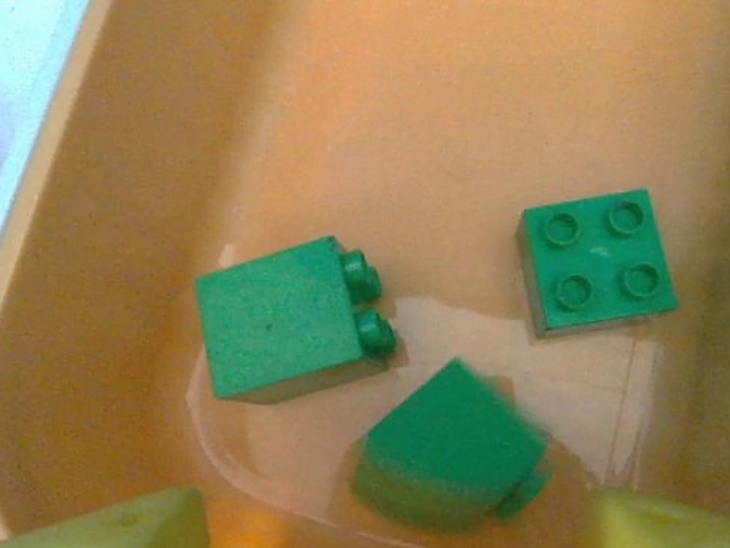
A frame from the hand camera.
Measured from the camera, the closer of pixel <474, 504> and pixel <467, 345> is pixel <474, 504>.
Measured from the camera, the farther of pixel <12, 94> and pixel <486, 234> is pixel <12, 94>.
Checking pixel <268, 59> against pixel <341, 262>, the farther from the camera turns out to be pixel <268, 59>.
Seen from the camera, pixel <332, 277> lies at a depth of 14 cm.
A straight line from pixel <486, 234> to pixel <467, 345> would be 3 cm long.
